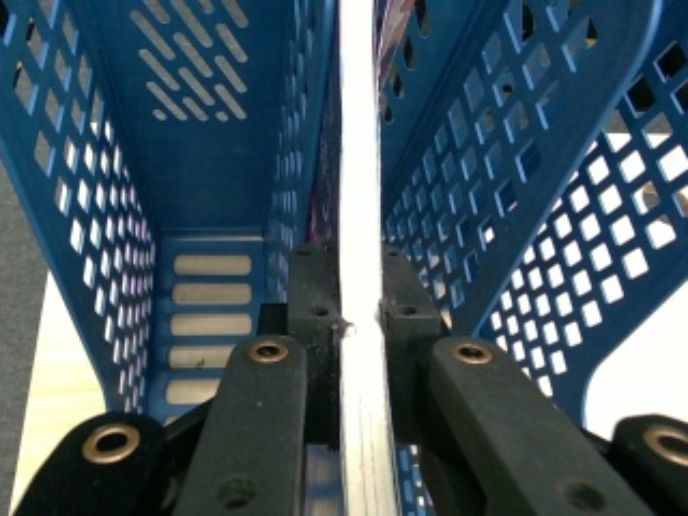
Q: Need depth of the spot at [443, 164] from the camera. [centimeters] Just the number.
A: 24.3
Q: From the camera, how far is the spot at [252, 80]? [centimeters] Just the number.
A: 22.8
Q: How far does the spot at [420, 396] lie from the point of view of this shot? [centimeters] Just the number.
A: 8.2
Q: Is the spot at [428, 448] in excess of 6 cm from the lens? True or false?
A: True
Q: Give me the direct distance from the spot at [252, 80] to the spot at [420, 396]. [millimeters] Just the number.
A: 193
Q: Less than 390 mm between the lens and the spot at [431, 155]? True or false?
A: True
